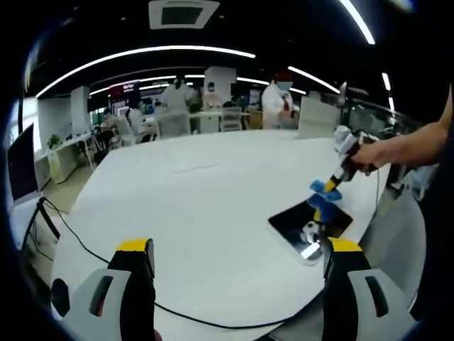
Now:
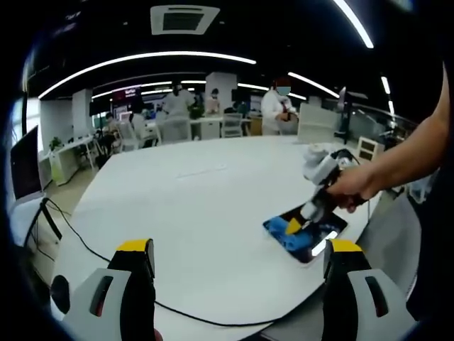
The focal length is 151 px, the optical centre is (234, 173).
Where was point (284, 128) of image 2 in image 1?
[285, 123]
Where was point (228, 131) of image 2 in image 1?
[227, 125]
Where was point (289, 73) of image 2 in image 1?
[289, 67]
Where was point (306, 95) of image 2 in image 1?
[306, 90]
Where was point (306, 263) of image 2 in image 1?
[313, 261]
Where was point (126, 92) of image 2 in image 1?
[124, 87]
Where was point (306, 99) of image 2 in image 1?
[306, 93]
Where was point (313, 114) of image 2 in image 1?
[314, 109]
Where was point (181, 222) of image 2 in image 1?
[182, 220]
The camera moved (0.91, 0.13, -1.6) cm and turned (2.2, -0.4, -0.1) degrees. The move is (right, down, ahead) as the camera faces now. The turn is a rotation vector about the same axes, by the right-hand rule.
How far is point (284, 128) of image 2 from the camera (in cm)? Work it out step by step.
In image 1: (285, 123)
Lens distortion: small
With the camera's turn undone = (285, 123) rotated by (-2.2, 0.4, 0.1) degrees = (286, 129)
Shift in x = 286 - 284 = 2 px, too small to triangulate
Estimated depth ≈ 166.9 cm
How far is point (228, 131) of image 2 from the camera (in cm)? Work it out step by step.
In image 1: (227, 125)
Lens distortion: small
With the camera's turn undone = (227, 125) rotated by (-2.2, 0.4, 0.1) degrees = (228, 131)
Shift in x = 228 - 228 = 0 px, too small to triangulate
Estimated depth ≈ 333.4 cm
